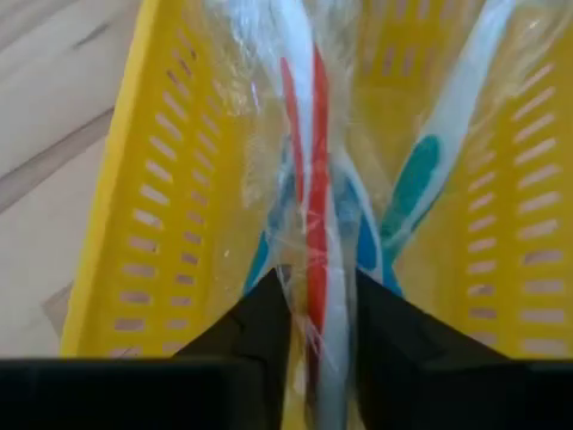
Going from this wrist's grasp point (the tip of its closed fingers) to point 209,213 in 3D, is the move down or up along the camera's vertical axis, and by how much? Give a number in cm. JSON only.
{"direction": "up", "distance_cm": 2.1}

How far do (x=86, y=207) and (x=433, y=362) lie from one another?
0.143 meters

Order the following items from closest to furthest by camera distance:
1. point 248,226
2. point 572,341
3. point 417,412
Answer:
point 417,412, point 572,341, point 248,226

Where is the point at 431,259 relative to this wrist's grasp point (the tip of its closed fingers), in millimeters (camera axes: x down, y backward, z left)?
(-5, -23, -41)

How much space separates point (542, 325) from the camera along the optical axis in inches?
3.55

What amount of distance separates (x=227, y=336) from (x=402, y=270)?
0.272ft

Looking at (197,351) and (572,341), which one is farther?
(572,341)

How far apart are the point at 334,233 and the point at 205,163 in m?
0.060

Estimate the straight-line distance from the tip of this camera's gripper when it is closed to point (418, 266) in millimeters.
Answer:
43

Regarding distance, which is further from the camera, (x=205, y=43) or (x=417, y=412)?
(x=205, y=43)

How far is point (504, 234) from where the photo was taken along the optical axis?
4.27 inches

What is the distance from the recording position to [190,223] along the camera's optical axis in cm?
12.7

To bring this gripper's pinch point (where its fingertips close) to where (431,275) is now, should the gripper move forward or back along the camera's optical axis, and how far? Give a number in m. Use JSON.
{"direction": "forward", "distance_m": 0.022}

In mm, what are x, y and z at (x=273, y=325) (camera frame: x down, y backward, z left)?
(21, -72, 2)

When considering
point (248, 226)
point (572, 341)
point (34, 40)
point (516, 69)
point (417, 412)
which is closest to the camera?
point (417, 412)

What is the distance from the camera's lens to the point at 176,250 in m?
0.119

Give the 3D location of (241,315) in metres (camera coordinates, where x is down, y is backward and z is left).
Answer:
(0.019, -0.074, 0.009)

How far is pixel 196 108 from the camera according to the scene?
0.123 metres

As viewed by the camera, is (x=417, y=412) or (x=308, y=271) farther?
(x=308, y=271)

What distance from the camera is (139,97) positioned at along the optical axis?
0.096 metres

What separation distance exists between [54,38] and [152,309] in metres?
0.143

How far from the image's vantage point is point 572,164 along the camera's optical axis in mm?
90

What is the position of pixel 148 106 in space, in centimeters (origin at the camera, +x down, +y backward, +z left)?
(-2.8, -10.0, 3.6)

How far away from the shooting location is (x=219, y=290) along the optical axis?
13.3cm

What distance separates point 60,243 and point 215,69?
9.2cm

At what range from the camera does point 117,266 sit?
0.316 ft

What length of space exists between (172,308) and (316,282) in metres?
0.054
